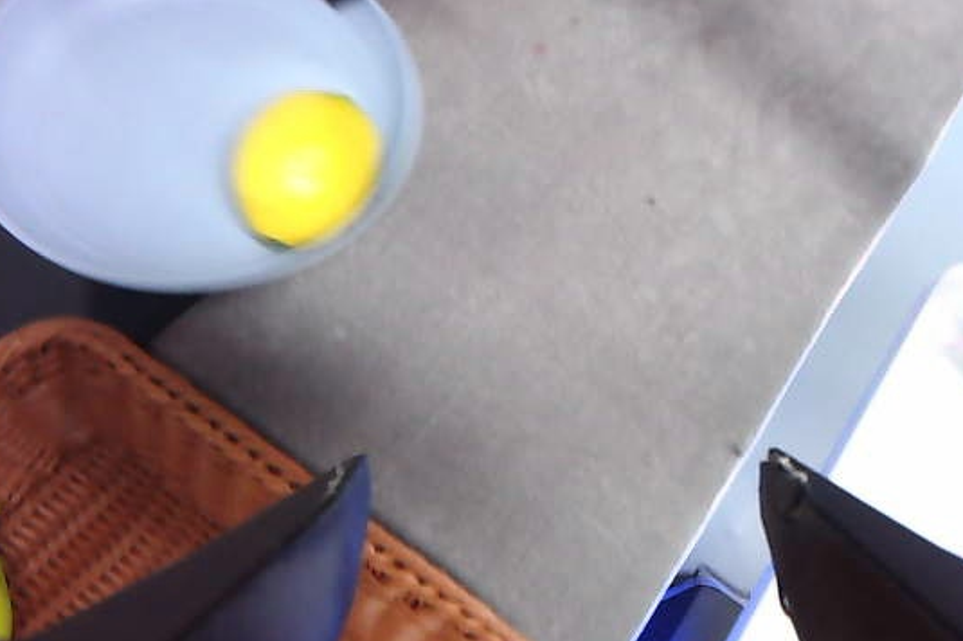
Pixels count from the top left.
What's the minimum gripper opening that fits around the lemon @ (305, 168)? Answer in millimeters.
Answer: That'd be about 84 millimeters.
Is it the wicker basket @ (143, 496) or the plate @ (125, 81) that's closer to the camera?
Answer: Looks like the wicker basket.
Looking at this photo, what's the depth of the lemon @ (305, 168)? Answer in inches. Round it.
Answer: 16 inches, roughly.
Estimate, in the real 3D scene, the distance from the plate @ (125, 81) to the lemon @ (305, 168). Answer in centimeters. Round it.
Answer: My estimate is 14 centimeters.
